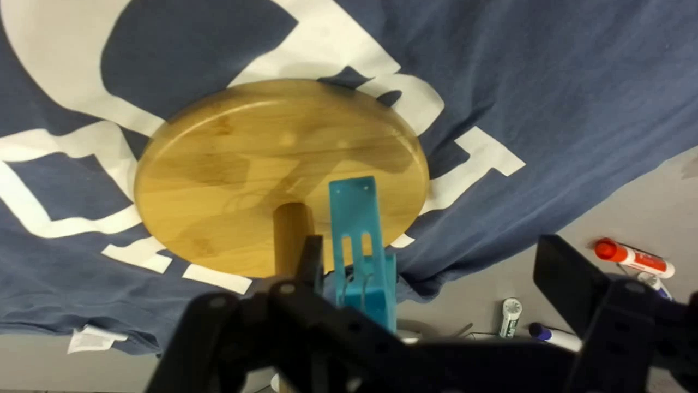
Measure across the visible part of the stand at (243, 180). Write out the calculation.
Real size ≈ 15.1 cm
Endpoints: (134, 193), (426, 161)
Size in pixels = sqrt((426 - 134)^2 + (193 - 161)^2) = 294 px
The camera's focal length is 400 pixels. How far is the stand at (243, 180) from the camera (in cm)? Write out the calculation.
Depth = focal length * real size / size in pixels = 400 * 15.1 / 294 = 20.5 cm
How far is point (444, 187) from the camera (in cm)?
24.4
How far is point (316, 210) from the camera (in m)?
0.231
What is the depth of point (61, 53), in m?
0.152
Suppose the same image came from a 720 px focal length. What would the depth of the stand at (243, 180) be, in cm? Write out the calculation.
Depth = focal length * real size / size in pixels = 720 * 15.1 / 294 = 37.0 cm
